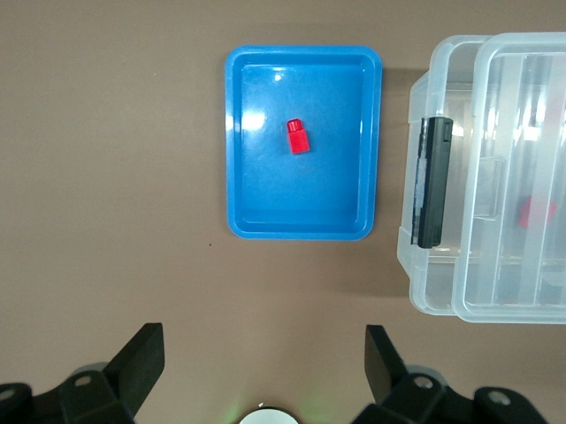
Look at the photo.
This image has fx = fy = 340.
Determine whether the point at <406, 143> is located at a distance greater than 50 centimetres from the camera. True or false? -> True.
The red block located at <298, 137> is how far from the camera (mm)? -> Around 593 millimetres.
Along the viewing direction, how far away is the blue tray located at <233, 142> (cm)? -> Around 60.5 centimetres.
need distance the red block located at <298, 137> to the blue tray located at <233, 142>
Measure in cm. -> Around 11.6 centimetres.
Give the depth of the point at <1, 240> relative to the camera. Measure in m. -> Around 0.669 metres.
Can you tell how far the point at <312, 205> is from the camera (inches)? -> Around 25.5 inches.
